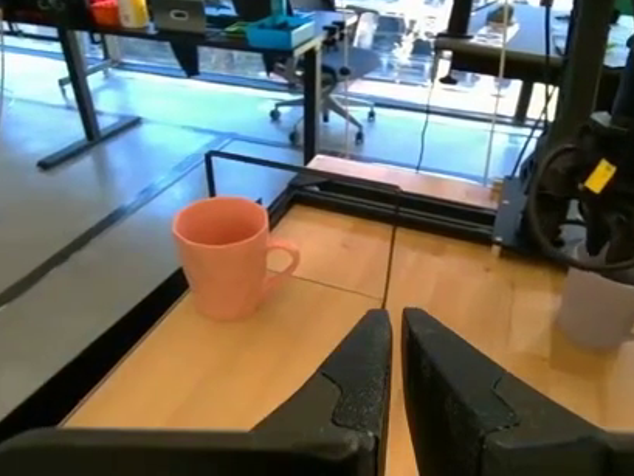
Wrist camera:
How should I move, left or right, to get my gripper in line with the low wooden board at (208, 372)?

Left

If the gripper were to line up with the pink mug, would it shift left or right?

Left

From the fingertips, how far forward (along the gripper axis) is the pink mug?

39.2 cm

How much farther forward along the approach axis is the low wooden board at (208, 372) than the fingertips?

28.9 cm

